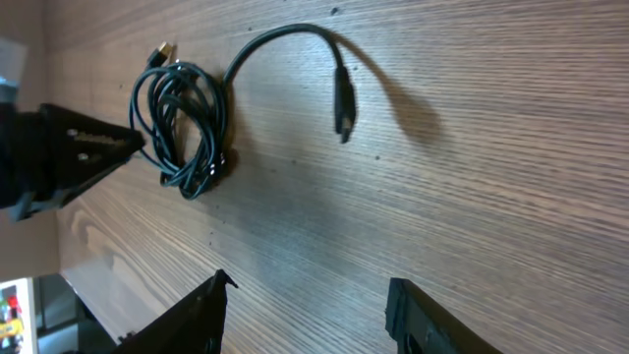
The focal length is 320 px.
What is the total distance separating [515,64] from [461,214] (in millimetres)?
86

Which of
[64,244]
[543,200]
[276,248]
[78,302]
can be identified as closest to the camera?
[543,200]

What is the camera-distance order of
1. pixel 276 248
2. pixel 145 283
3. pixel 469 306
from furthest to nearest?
pixel 145 283 → pixel 276 248 → pixel 469 306

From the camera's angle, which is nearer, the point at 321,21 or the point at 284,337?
the point at 321,21

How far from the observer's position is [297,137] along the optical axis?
0.26 m

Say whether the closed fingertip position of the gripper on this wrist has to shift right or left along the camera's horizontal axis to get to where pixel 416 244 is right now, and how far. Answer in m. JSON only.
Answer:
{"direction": "right", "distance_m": 0.068}

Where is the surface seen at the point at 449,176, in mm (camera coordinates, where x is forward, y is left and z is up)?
(189, -82, 0)

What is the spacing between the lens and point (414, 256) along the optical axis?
0.21 m

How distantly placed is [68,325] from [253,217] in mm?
2524

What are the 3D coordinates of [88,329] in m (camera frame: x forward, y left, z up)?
(2.142, 1.510, -1.044)

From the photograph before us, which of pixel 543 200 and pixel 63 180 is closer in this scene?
pixel 543 200

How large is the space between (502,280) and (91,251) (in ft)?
2.27

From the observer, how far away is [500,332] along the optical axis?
179mm

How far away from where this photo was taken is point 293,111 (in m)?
0.26

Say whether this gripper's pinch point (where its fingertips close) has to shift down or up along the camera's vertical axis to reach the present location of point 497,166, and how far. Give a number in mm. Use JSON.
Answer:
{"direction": "up", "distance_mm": 40}

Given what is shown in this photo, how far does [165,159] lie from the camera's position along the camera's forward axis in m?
0.37

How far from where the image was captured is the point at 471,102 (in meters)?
0.18

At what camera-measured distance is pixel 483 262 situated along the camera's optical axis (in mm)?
182

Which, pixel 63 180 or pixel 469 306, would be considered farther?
pixel 63 180

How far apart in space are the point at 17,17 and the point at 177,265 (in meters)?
0.64

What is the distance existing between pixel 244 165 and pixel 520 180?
0.728 ft

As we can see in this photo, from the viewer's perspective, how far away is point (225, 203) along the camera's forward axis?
0.33 meters

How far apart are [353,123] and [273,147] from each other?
0.08m

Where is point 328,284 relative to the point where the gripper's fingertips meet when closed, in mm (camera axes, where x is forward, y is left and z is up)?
(159, -14, -51)

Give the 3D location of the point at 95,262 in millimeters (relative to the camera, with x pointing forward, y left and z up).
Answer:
(599, 409, -163)

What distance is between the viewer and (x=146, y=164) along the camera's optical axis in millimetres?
428

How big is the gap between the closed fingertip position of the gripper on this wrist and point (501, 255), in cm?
13.3
